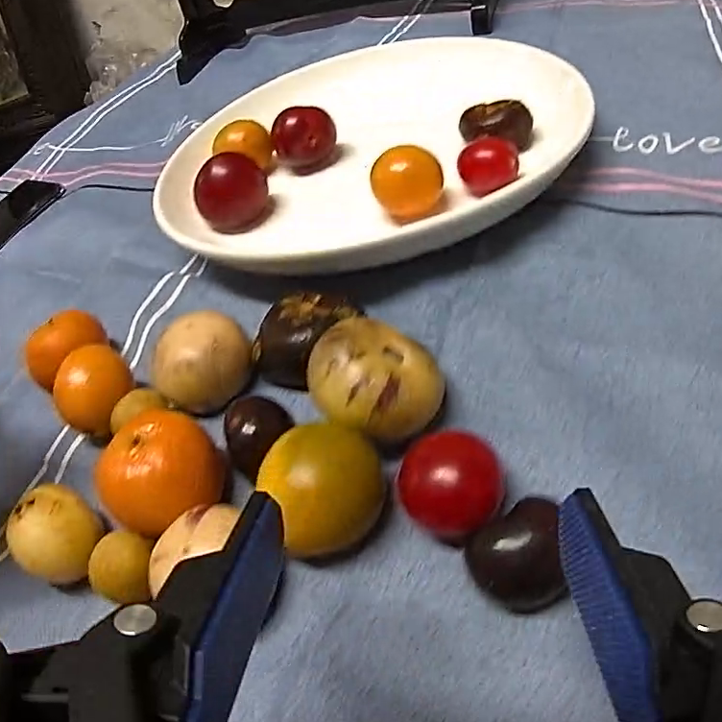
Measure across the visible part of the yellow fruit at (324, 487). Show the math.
Real size ≈ 3.8 cm
Edge pixels: (296, 427), (352, 545)
Apparent size = √((352 - 296)² + (545 - 427)²) = 131 px
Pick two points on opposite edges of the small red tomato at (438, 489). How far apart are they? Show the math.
Real size ≈ 3.0 cm
Edge pixels: (407, 513), (492, 451)
Apparent size = √((492 - 407)² + (513 - 451)²) = 105 px
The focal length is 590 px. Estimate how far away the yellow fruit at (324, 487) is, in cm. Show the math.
Depth = focal length · real size / apparent size = 590 · 3.8 / 131 = 17.1 cm
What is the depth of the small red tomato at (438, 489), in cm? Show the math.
Depth = focal length · real size / apparent size = 590 · 3.0 / 105 = 16.9 cm
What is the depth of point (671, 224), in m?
0.250
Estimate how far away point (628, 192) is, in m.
0.273
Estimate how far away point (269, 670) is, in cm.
15.2
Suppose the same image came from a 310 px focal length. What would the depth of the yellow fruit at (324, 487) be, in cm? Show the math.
Depth = focal length · real size / apparent size = 310 · 3.8 / 131 = 9.0 cm
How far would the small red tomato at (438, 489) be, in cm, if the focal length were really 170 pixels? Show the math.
Depth = focal length · real size / apparent size = 170 · 3.0 / 105 = 4.9 cm
